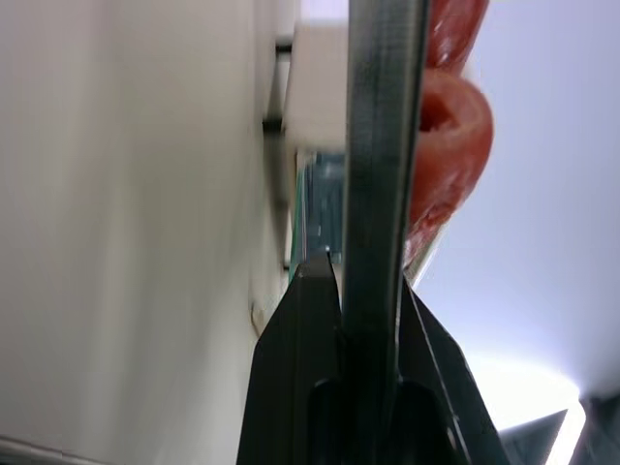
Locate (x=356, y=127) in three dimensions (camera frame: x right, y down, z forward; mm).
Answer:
(7, -15, 55)

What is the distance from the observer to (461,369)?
0.201 ft

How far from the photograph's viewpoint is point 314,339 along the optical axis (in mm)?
63

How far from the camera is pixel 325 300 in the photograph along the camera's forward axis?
0.07m

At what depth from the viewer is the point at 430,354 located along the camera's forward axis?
63 mm

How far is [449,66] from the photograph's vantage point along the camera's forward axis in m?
0.07

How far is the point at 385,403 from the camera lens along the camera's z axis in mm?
59

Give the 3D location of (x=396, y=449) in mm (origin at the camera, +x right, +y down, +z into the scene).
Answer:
(14, 34, 60)

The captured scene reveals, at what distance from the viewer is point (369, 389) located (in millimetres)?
60

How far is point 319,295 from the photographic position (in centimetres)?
7.1

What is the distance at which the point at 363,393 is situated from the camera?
0.06m
